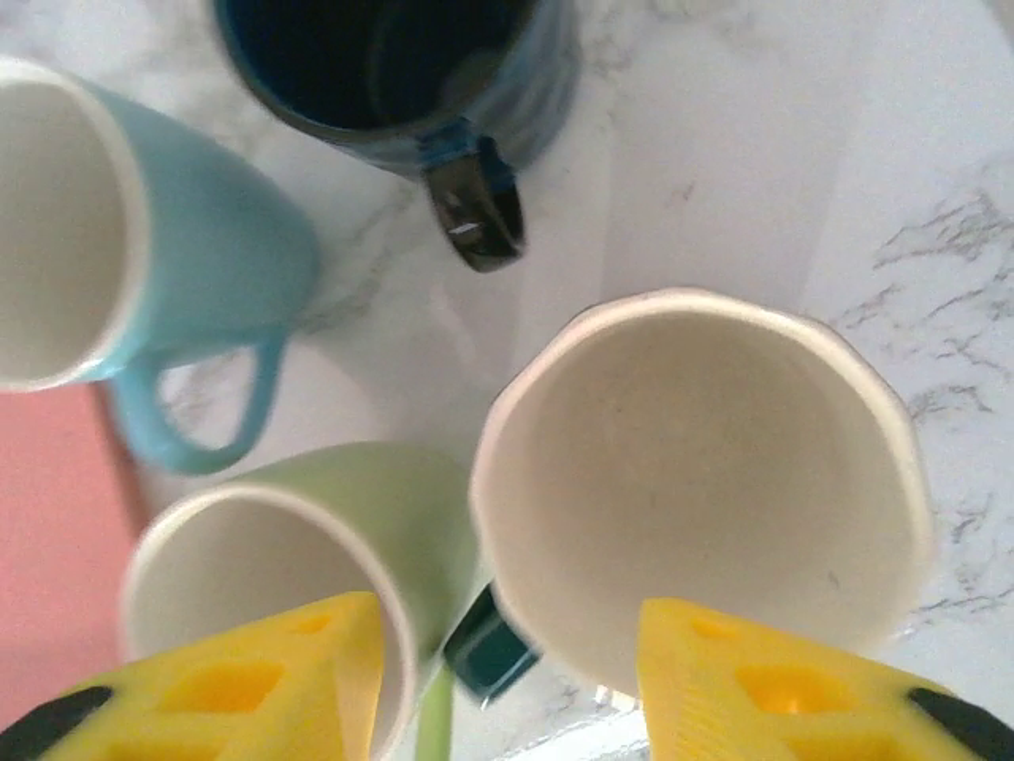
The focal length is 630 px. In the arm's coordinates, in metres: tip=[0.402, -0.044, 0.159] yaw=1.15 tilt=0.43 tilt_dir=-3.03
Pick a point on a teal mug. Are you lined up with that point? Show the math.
Teal mug: at (697, 476)
Spot straight below the gripper: (569, 515)
Gap right in the picture ≈ 0.035 m
Gap up in the picture ≈ -0.004 m
Picture right, in the arm's axes = (cos(yaw), sin(yaw)) = (cos(1.15), sin(1.15)) = (0.408, 0.913)
Picture up, in the arm's axes = (-sin(yaw), cos(yaw)) = (-0.913, 0.408)
Move = gap right × picture right + gap up × picture up = 0.035 × (0.408, 0.913) + (-0.004) × (-0.913, 0.408) = (0.018, 0.030) m
Goal = tip + move = (0.402, -0.044) + (0.018, 0.030) = (0.420, -0.014) m
Length of the move = √(0.018² + 0.030²) = 0.035 m
Lined up (within 0.02 m)? 0.035 ≥ 0.02, so no
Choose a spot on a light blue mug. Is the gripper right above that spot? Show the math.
Light blue mug: at (143, 238)
Spot straight below the gripper: (569, 515)
Gap right in the picture ≈ -0.098 m
Gap up in the picture ≈ 0.068 m
Picture right, in the arm's axes = (cos(yaw), sin(yaw)) = (cos(1.15), sin(1.15)) = (0.408, 0.913)
Picture up, in the arm's axes = (-sin(yaw), cos(yaw)) = (-0.913, 0.408)
Move = gap right × picture right + gap up × picture up = -0.098 × (0.408, 0.913) + 0.068 × (-0.913, 0.408) = (-0.102, -0.062) m
Goal = tip + move = (0.402, -0.044) + (-0.102, -0.062) = (0.300, -0.106) m
Length of the move = √((-0.102)² + (-0.062)²) = 0.119 m
Lined up (within 0.02 m)? 0.119 ≥ 0.02, so no
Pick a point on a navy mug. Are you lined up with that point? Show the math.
Navy mug: at (396, 64)
Spot straight below the gripper: (569, 515)
Gap right in the picture ≈ -0.074 m
Gap up in the picture ≈ 0.146 m
Picture right, in the arm's axes = (cos(yaw), sin(yaw)) = (cos(1.15), sin(1.15)) = (0.408, 0.913)
Picture up, in the arm's axes = (-sin(yaw), cos(yaw)) = (-0.913, 0.408)
Move = gap right × picture right + gap up × picture up = -0.074 × (0.408, 0.913) + 0.146 × (-0.913, 0.408) = (-0.163, -0.008) m
Goal = tip + move = (0.402, -0.044) + (-0.163, -0.008) = (0.239, -0.052) m
Length of the move = √((-0.163)² + (-0.008)²) = 0.163 m
Lined up (within 0.02 m)? 0.163 ≥ 0.02, so no
